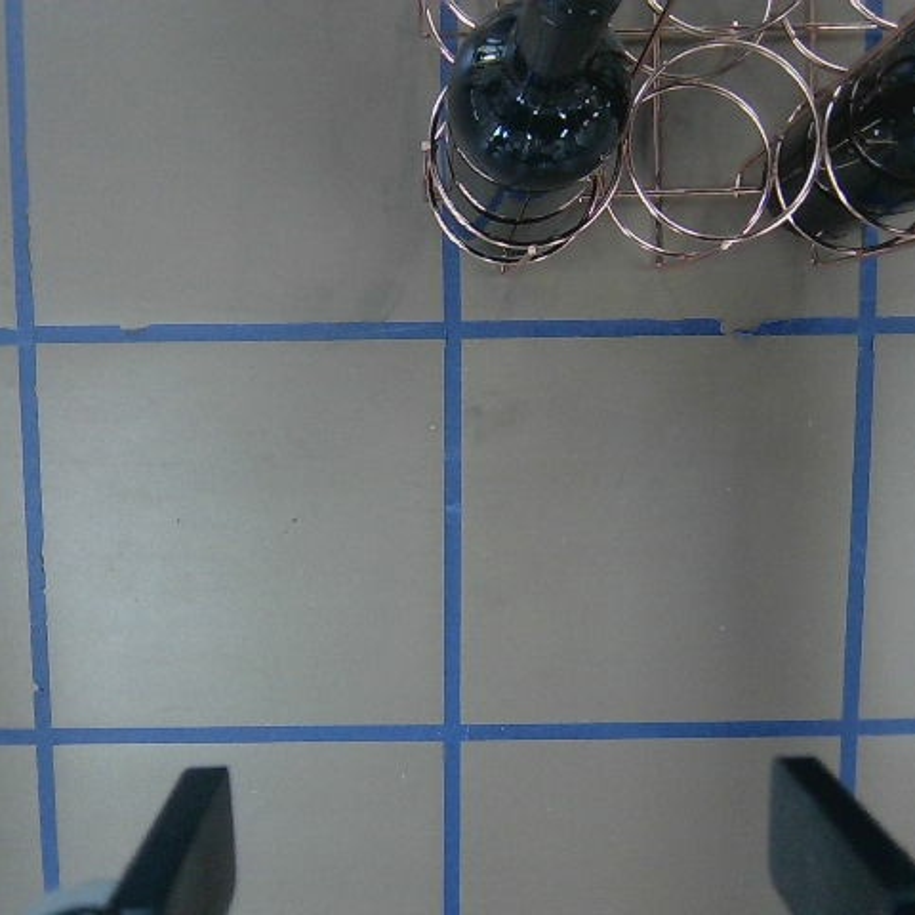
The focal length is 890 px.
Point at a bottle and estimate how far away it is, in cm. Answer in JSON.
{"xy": [536, 90], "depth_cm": 31.7}
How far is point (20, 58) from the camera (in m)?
0.49
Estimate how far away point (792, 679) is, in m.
0.53
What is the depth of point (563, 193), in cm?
37.3
